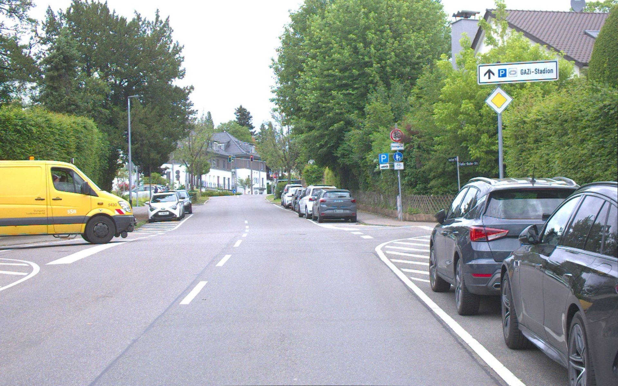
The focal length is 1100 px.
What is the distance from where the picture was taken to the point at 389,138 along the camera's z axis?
173 ft

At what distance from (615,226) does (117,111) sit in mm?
54448

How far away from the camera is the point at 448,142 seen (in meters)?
47.7

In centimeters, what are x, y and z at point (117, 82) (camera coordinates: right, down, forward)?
(-1004, -560, 5852)

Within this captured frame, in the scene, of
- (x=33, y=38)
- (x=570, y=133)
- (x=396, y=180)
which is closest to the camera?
(x=570, y=133)

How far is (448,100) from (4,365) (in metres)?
39.8

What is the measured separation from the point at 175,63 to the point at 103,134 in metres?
12.3

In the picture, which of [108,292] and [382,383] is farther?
[108,292]

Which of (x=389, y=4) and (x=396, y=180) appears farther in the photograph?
(x=389, y=4)

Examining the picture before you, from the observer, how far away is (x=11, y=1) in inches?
2531

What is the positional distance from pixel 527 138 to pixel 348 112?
38617mm

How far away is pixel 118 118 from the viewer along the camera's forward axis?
204ft

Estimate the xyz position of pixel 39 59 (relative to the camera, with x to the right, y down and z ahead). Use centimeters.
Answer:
(-1511, -725, 6228)

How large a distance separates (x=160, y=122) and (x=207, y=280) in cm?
4383

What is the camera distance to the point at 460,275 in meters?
12.9

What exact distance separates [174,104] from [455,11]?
1991cm

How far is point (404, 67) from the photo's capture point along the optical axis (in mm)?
63720

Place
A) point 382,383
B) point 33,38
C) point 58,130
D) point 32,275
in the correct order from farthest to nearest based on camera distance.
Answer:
point 33,38 > point 58,130 > point 32,275 > point 382,383

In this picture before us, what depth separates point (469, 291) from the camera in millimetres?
12218

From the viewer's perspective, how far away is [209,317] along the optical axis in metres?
12.3

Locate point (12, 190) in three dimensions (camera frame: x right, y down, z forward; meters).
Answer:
(-7.77, 0.04, 29.11)

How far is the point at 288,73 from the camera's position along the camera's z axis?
70.0 m
